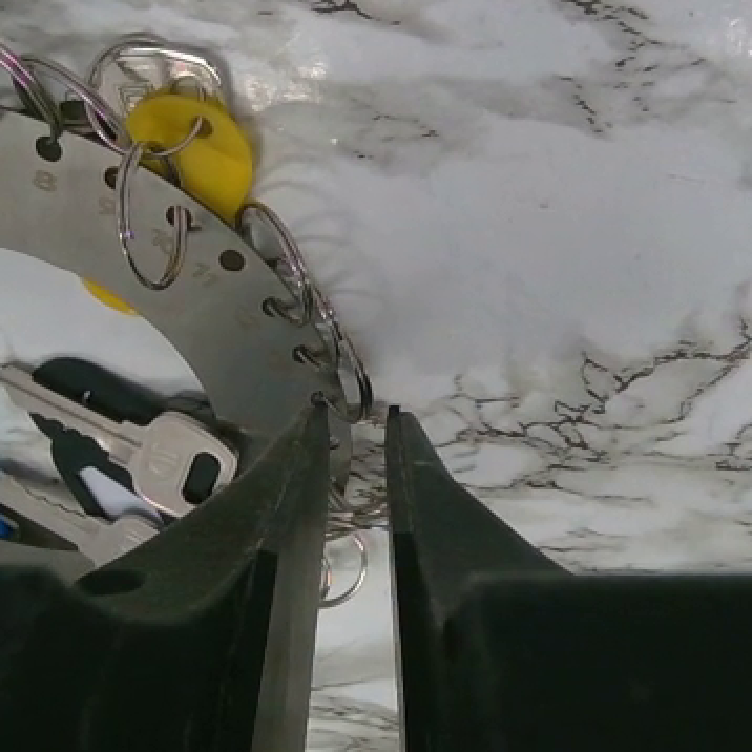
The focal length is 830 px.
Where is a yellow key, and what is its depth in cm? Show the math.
Pixel: (215, 166)
Edge pixels: (151, 95), (247, 195)
Apparent size = √((247 - 151)² + (195 - 95)²) = 139 px
Physical size ≈ 2.2 cm
Depth = focal length × physical size / apparent size = 830 × 2.2 / 139 = 13.1 cm
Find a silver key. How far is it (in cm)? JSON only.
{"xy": [160, 452], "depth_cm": 16.9}
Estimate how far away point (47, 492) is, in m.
0.191
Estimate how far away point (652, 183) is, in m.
0.132
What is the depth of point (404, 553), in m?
0.086
